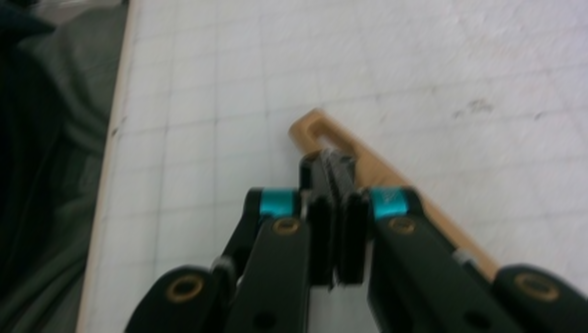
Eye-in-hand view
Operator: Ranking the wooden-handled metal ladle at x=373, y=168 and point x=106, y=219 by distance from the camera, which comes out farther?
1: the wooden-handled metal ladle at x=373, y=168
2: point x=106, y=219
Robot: 2
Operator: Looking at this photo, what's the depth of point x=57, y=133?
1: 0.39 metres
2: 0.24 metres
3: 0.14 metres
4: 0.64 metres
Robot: 2
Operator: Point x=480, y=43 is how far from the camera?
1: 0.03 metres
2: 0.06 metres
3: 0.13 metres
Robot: 3
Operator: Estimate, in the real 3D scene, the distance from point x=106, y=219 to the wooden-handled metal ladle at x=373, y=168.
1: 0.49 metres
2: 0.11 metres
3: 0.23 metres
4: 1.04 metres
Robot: 2
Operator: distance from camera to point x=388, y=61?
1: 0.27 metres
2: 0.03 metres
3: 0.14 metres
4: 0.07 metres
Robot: 3
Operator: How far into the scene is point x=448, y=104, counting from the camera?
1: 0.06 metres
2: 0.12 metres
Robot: 2
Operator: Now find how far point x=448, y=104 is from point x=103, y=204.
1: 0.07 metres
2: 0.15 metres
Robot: 2
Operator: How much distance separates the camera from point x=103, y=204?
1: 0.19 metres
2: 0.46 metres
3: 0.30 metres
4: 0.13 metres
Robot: 4
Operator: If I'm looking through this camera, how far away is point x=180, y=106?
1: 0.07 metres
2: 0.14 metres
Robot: 2
